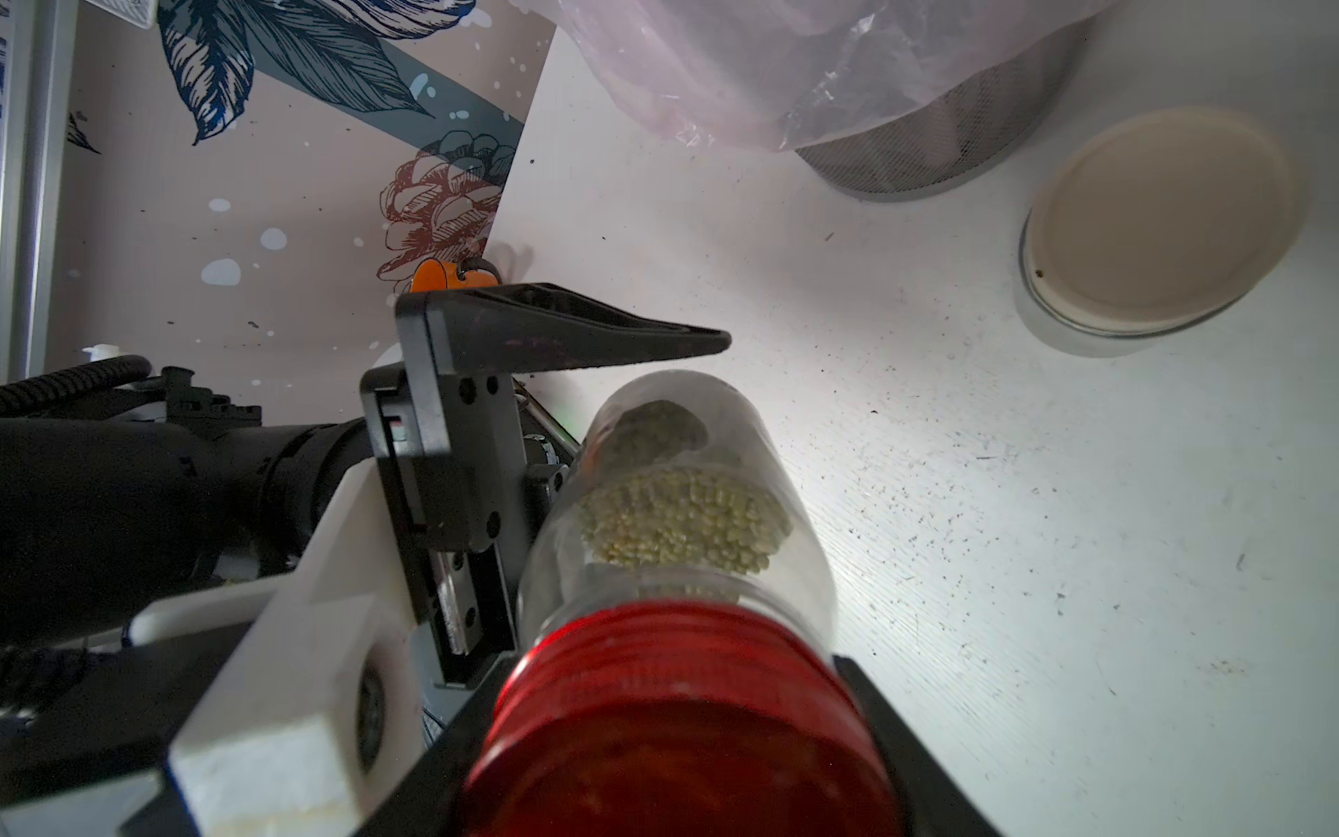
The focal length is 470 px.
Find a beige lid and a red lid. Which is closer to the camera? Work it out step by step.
Beige lid: at (1169, 213), depth: about 18.5 cm
Red lid: at (653, 725), depth: about 5.4 cm
Compare the depths: 5.4 < 18.5
Closer: red lid
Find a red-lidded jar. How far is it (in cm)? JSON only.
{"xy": [713, 675], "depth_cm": 5.7}
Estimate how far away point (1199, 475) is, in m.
0.258
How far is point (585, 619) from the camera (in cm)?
6.8
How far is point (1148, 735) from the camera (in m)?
0.268
